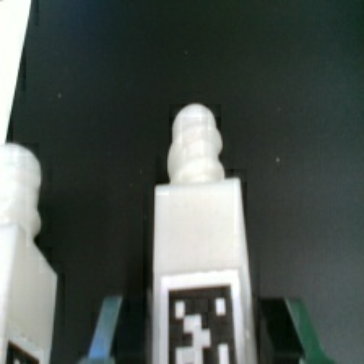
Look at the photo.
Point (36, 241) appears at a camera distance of 11.5 cm.
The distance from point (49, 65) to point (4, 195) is 6.3 cm.
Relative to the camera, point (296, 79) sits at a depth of 13.8 cm.
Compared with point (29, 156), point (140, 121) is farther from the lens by 2.7 cm.
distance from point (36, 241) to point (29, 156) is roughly 2.3 cm
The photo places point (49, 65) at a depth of 14.6 cm.
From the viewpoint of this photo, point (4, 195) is 9.7 cm away.
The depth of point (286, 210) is 11.7 cm.
